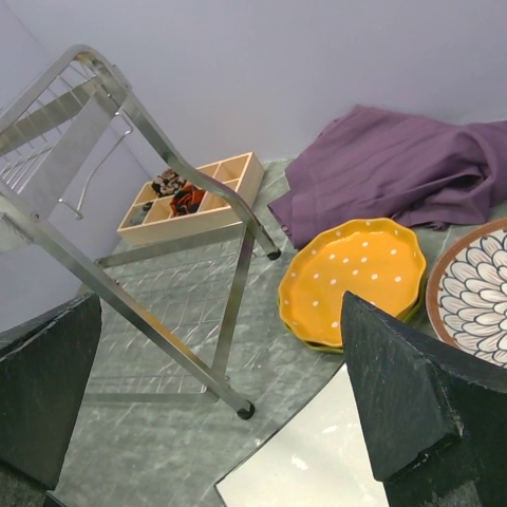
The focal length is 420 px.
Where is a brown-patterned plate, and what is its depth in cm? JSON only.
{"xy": [495, 285], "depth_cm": 44.5}
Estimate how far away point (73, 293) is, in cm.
95.4
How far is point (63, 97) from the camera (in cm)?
49.9
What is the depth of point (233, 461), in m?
0.492
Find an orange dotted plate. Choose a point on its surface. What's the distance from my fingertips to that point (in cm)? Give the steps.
Where the fingertips would meet: at (218, 303), depth ~ 14.9 cm
Orange dotted plate: at (371, 259), depth ~ 54.2 cm
Forward = object depth - fingertip depth = 54.2 - 14.9 = 39.3 cm
Right of the fingertips ~ 18.6 cm
Down from the fingertips ~ -0.9 cm
Straight-line distance = sqrt(forward**2 + right**2 + down**2) = sqrt(39.3**2 + 18.6**2 + (-0.9)**2) = 43.5 cm
